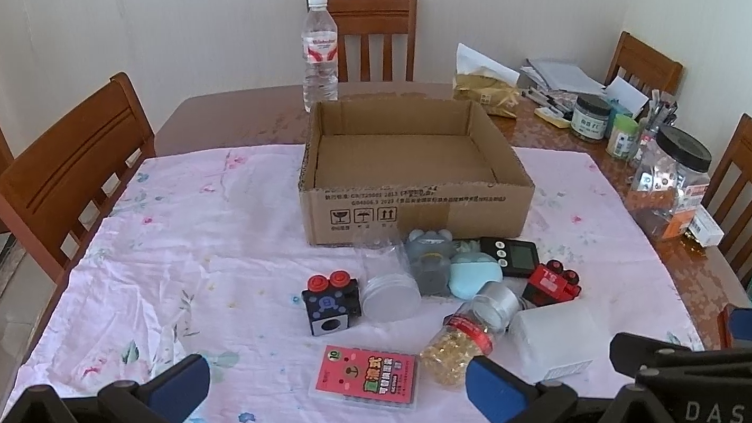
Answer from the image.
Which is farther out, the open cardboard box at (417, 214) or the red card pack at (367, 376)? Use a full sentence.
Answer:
Of the open cardboard box at (417, 214) and the red card pack at (367, 376), the one farther from the camera is the open cardboard box.
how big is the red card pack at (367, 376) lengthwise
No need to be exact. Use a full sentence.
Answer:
At full length, the red card pack at (367, 376) measures close to 80 millimetres.
